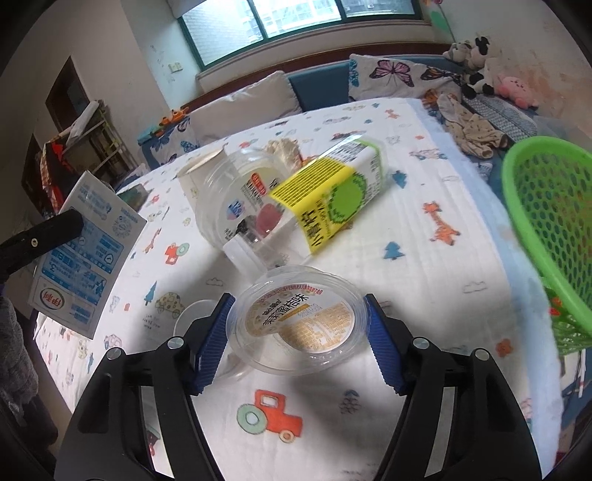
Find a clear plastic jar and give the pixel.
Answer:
(241, 207)

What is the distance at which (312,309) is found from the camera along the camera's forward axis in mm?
110

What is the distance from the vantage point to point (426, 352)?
66 mm

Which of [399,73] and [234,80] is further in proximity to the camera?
[234,80]

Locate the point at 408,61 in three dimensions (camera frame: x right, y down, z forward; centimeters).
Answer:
(53.8, -86.2, 75.3)

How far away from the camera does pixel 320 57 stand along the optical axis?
107.3 centimetres

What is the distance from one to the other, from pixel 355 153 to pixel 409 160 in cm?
10.6

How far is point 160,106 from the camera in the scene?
123.1 centimetres

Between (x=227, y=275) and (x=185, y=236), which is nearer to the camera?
(x=227, y=275)

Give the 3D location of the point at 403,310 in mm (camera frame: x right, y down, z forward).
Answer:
(69, 47, 133)

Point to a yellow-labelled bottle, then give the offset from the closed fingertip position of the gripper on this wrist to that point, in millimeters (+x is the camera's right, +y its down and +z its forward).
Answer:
(333, 200), offset (26, -66, 40)

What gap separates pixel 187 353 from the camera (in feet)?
0.227

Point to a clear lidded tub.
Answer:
(298, 324)

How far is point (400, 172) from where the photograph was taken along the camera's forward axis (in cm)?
22.6

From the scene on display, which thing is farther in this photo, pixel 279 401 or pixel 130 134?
pixel 130 134

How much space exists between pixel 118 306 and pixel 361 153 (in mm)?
339

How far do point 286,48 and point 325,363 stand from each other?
1971 millimetres

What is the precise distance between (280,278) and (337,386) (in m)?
0.076

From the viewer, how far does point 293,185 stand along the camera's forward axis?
6.69 inches

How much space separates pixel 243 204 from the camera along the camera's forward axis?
6.61 inches
